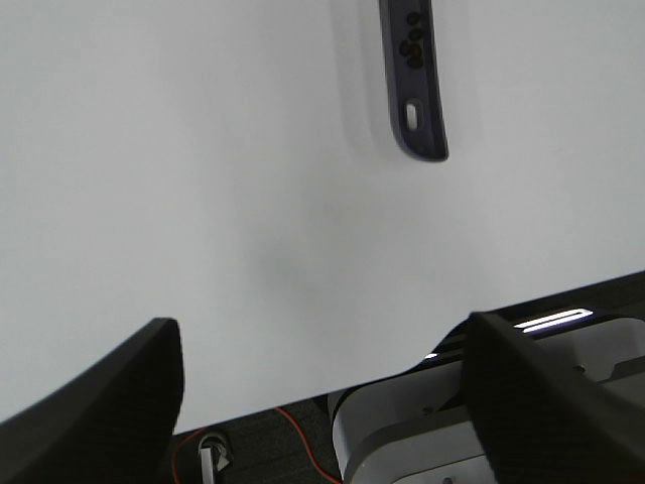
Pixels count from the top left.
Q: Looking through the gripper camera, what's the vertical distance between the gripper's aim line and the handle channel near 412,41 in cm? Number only. Use signs: + is up.
A: +6.6
Q: By how much, and which way, is the handle channel near 412,41 off to the side of the gripper in cm? Number only. Positive means left.
A: -6.1
Q: Along the viewing direction, how far away is the handle channel near 412,41 in cm? Number only.
A: 31.3
